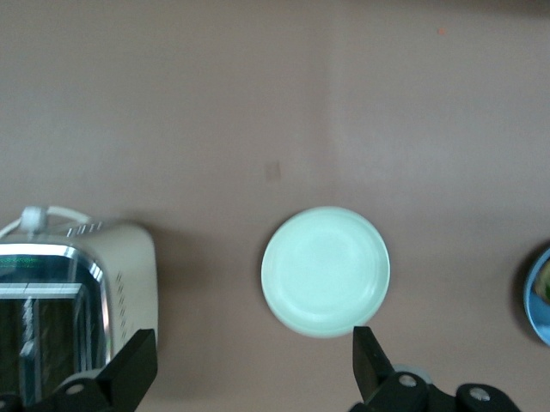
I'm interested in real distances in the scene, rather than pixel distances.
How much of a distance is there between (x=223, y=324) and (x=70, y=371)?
0.705 ft

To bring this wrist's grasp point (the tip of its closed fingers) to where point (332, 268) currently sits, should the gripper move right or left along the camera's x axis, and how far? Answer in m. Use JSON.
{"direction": "right", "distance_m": 0.096}

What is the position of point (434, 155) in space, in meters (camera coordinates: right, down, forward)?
(0.251, -0.086, 0.531)

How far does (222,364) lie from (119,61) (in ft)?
1.62

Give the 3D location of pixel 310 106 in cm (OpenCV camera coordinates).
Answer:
(5.1, -15.8, 51.2)

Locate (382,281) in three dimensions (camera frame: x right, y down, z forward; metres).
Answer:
(0.165, 0.112, 0.522)

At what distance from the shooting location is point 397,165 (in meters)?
0.53

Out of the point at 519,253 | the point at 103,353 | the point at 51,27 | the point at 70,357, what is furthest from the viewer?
the point at 519,253

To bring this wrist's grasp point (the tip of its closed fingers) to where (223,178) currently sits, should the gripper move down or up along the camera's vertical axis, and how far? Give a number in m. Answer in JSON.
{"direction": "up", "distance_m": 0.109}

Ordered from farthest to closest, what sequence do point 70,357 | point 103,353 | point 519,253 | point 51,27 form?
1. point 519,253
2. point 51,27
3. point 70,357
4. point 103,353

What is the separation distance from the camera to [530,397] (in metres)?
0.57

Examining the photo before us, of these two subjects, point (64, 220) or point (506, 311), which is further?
point (506, 311)

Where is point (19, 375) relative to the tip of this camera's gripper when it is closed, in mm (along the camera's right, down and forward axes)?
(-249, 104, 168)

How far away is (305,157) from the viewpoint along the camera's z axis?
517 mm

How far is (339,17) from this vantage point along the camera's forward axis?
504 millimetres

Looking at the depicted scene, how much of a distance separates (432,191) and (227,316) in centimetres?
38.5

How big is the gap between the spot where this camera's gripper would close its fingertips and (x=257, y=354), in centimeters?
41.0

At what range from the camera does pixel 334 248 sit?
523 millimetres

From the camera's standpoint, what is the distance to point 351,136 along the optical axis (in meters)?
0.52

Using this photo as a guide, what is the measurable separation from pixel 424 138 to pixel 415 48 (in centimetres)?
14.0

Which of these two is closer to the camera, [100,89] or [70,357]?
[70,357]

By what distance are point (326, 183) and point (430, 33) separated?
28.5 centimetres

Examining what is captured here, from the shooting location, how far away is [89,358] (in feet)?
1.11

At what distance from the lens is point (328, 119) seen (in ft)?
1.69

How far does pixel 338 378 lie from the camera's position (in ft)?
1.80

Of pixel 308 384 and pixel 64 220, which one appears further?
pixel 308 384

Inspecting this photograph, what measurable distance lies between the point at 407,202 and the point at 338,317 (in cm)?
21.4
